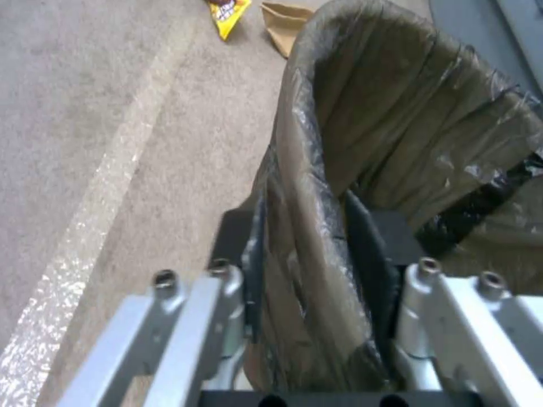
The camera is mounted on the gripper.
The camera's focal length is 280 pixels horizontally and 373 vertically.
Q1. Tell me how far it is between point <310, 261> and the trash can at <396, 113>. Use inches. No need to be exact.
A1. Just about 7 in.

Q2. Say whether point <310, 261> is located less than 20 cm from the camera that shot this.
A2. yes

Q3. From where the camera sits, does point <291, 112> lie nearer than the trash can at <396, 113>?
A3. yes

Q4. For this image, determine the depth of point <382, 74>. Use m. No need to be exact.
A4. The depth is 0.21 m.

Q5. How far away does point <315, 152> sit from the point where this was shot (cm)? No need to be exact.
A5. About 10 cm from the camera.

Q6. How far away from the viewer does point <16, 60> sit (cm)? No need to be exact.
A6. It's about 34 cm away.

